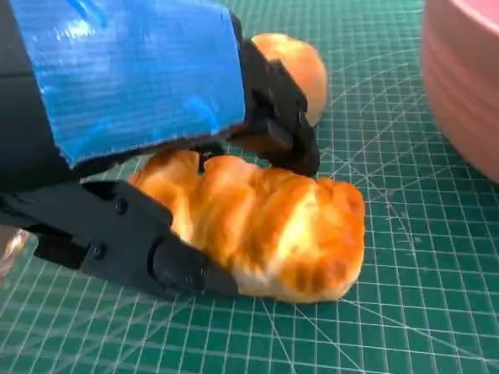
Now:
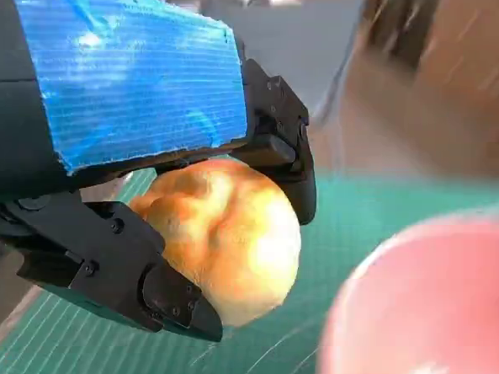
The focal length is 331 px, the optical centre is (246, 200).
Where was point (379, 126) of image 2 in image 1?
out of view
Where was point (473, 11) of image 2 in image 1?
out of view
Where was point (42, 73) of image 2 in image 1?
moved
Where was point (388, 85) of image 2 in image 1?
out of view
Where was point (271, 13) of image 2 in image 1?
out of view
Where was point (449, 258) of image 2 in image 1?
out of view
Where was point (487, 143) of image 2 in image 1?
out of view
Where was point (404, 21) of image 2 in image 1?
out of view
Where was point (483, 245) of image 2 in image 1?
out of view
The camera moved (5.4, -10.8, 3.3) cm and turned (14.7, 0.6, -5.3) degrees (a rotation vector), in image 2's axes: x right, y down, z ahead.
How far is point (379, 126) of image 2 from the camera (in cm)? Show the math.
In image 1: out of view, so can't triangulate
Depth by eye ≈ 170.6 cm
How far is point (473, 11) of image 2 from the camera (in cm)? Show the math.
In image 1: out of view, so can't triangulate
Depth by eye ≈ 154.2 cm
